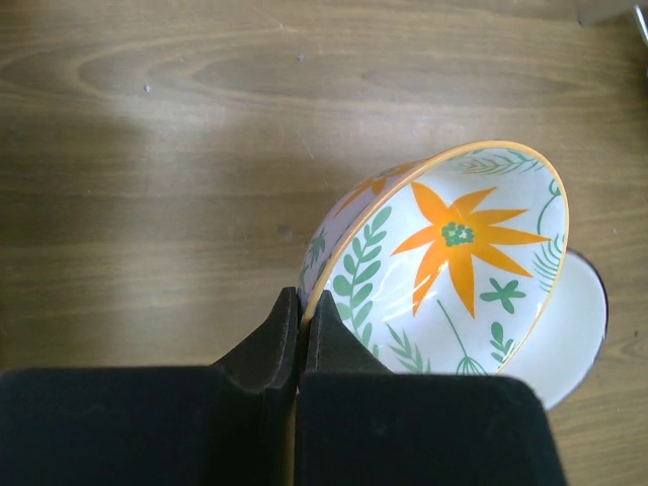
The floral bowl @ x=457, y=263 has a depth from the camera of 18.1 centimetres.
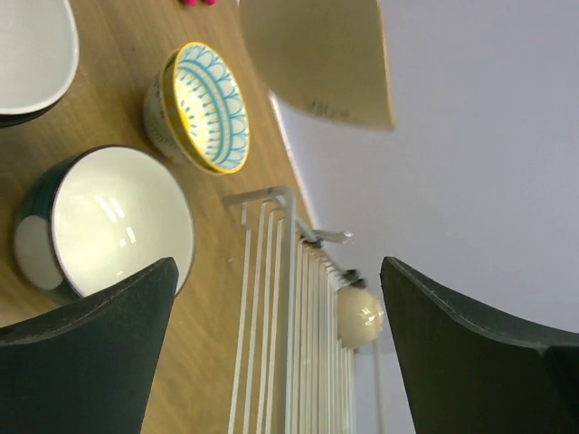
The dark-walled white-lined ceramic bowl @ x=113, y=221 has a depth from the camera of 25.8 centimetres.
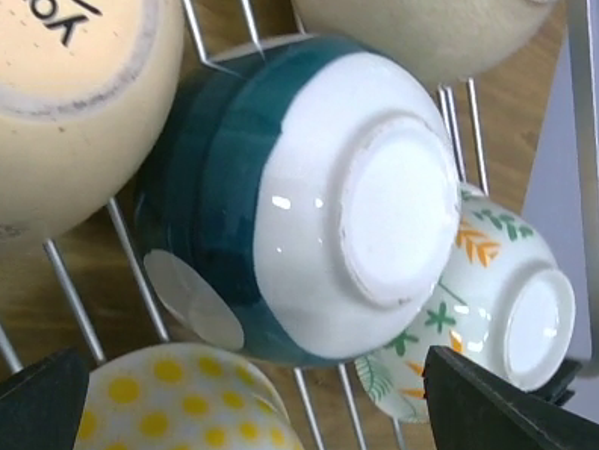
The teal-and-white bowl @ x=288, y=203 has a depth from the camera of 16.2 centimetres.
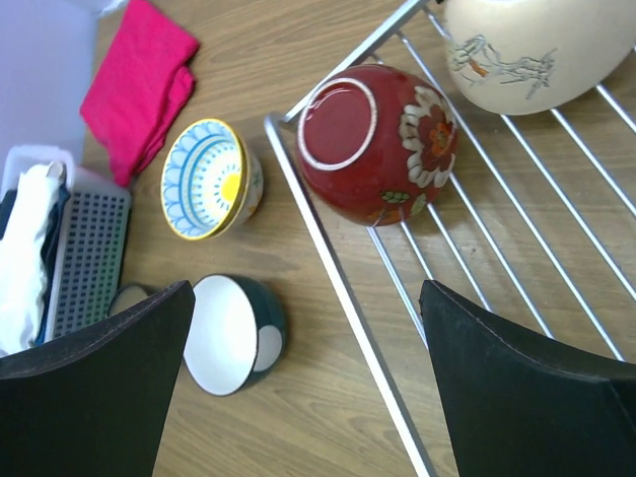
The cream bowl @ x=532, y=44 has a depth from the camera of 20.2 centimetres.
